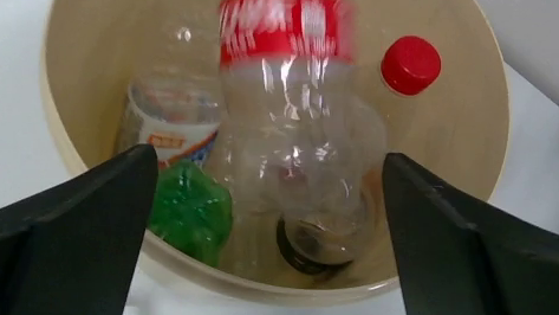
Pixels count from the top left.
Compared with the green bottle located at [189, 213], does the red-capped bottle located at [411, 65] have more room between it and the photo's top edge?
no
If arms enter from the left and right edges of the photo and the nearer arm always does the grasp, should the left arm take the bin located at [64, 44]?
yes
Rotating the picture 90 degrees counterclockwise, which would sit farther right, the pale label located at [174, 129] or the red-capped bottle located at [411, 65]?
the pale label
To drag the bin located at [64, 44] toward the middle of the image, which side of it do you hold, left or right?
right
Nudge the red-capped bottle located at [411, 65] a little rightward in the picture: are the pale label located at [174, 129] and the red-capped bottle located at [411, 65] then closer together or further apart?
further apart
